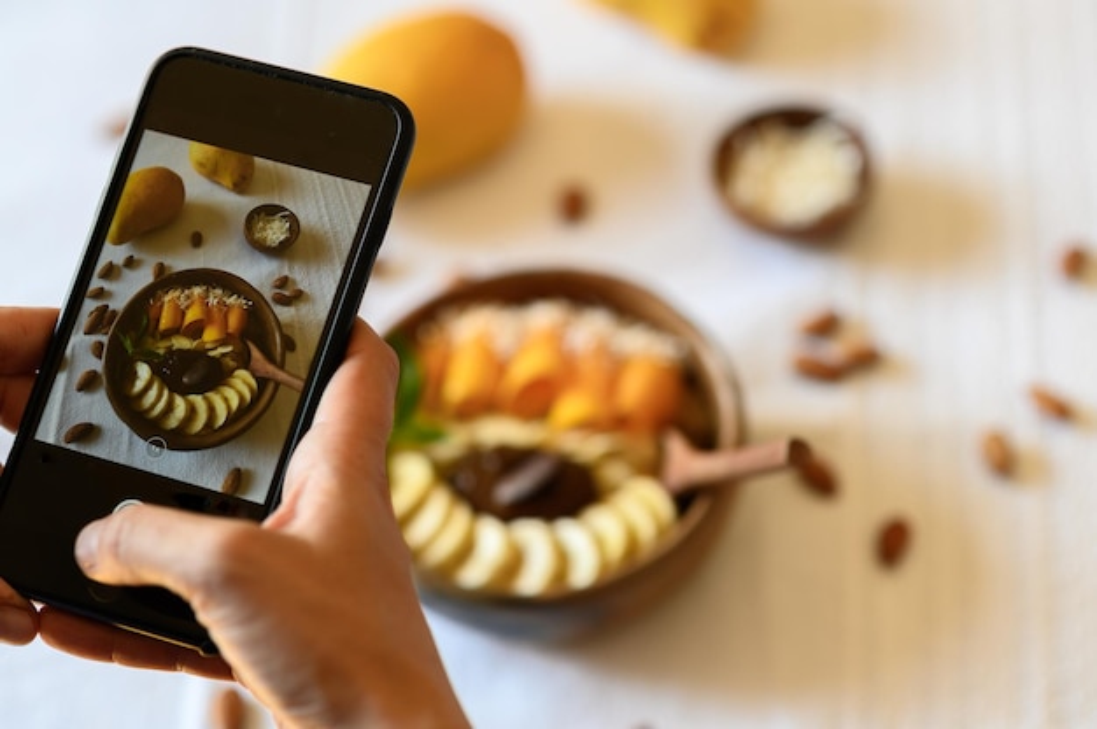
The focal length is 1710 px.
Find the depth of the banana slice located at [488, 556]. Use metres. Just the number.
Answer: 0.663
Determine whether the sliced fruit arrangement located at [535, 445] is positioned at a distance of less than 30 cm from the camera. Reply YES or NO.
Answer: NO
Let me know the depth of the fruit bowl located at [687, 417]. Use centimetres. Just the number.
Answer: 71.6
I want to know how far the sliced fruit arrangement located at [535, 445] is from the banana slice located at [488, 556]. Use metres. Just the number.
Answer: 0.059
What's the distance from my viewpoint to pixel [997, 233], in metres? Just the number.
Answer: 0.776
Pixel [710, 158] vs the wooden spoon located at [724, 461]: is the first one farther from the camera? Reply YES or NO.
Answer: YES
